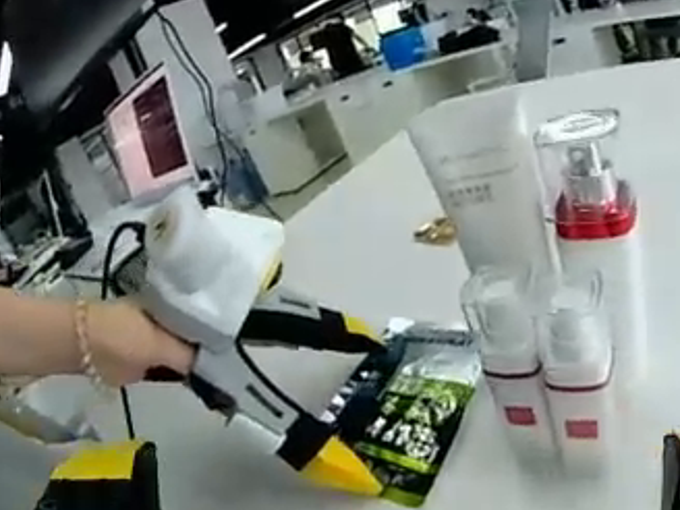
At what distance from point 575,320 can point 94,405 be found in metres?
0.614

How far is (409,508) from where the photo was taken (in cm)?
22.5

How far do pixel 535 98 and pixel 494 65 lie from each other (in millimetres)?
1941

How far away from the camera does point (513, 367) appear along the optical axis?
173 millimetres

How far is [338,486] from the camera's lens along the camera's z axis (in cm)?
23.9

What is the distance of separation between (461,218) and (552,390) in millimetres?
98

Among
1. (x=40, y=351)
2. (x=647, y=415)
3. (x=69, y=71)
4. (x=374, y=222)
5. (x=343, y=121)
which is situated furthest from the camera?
(x=343, y=121)

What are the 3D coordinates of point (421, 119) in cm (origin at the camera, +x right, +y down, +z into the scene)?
(3.9, -6.7, 20.4)

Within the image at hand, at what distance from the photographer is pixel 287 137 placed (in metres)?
3.850

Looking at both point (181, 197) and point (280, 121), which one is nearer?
point (181, 197)

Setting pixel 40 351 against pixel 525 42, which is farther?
pixel 525 42

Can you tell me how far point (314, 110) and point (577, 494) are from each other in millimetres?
3982

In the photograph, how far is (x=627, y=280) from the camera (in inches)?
6.66

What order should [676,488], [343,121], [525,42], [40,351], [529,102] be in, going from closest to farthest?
1. [676,488]
2. [40,351]
3. [529,102]
4. [525,42]
5. [343,121]

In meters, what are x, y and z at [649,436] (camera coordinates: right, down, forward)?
(0.166, 0.103, 0.182)

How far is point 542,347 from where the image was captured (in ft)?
0.519

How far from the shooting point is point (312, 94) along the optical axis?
3720 mm

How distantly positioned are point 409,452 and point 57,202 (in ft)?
4.853

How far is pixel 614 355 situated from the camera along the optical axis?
193 millimetres

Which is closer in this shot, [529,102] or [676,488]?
[676,488]

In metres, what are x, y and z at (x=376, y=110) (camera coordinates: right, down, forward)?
(0.228, -0.980, 2.868)

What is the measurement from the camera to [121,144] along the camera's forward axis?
0.895m

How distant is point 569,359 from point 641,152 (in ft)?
1.487
